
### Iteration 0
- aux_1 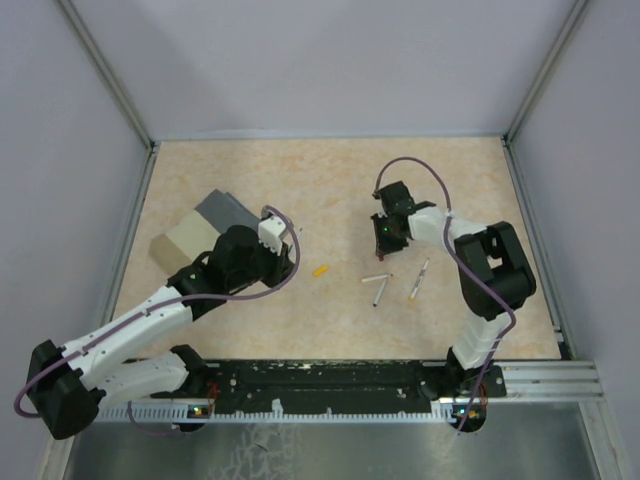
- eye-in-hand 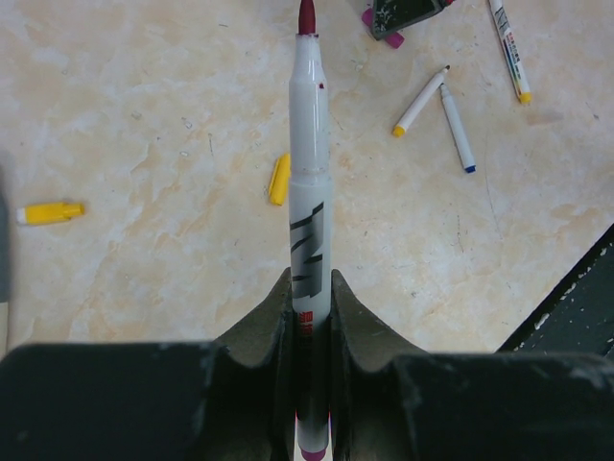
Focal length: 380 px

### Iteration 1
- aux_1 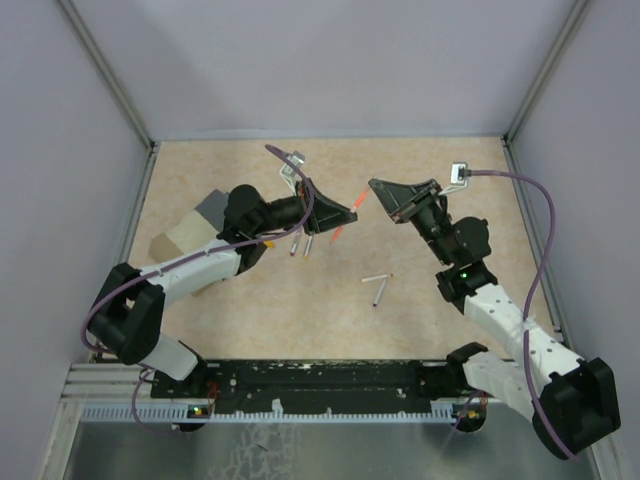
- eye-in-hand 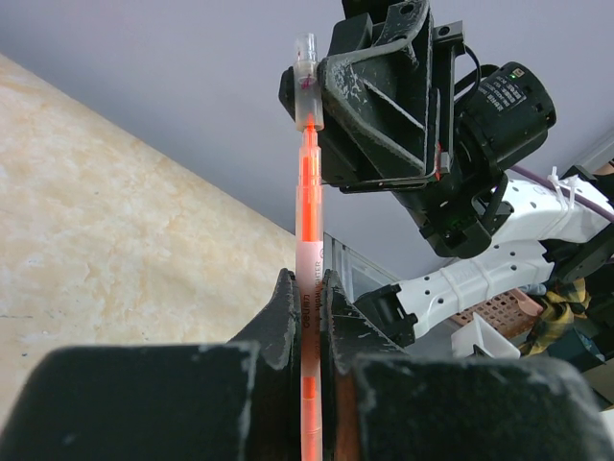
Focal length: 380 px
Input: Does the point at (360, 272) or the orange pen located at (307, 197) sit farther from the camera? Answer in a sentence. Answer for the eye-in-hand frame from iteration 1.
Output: As for the point at (360, 272) and the orange pen located at (307, 197), the farther away is the point at (360, 272).
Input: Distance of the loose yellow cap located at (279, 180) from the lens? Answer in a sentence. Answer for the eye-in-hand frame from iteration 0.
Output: Relative to the camera, the loose yellow cap located at (279, 180) sits at a depth of 0.295 metres.
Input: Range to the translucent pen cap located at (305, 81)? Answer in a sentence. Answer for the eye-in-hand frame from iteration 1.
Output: The translucent pen cap located at (305, 81) is at a depth of 0.126 metres.
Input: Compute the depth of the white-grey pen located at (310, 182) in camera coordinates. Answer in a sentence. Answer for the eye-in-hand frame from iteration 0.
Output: The distance from the camera to the white-grey pen located at (310, 182) is 0.082 metres.
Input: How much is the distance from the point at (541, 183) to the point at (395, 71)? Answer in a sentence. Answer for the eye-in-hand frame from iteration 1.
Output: The distance of the point at (541, 183) from the point at (395, 71) is about 0.282 metres.
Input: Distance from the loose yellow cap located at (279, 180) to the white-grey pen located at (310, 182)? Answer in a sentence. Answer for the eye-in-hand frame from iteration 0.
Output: Measured in 3D, the distance from the white-grey pen located at (310, 182) to the loose yellow cap located at (279, 180) is 0.217 metres.
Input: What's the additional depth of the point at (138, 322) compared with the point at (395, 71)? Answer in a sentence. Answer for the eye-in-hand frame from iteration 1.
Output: Subtracting the depth of the point at (395, 71) from that of the point at (138, 322) gives 0.225 metres.
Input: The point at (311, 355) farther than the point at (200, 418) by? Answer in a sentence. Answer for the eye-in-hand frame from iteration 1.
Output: The front-to-back separation from the point at (200, 418) back to the point at (311, 355) is 0.080 metres.
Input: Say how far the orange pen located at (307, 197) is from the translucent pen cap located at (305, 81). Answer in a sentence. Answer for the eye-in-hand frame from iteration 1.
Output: The orange pen located at (307, 197) and the translucent pen cap located at (305, 81) are 0.039 metres apart.
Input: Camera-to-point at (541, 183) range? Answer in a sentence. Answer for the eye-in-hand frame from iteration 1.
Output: The point at (541, 183) sits 0.389 metres from the camera.
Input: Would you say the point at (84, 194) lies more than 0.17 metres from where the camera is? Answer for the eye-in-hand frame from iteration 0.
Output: yes
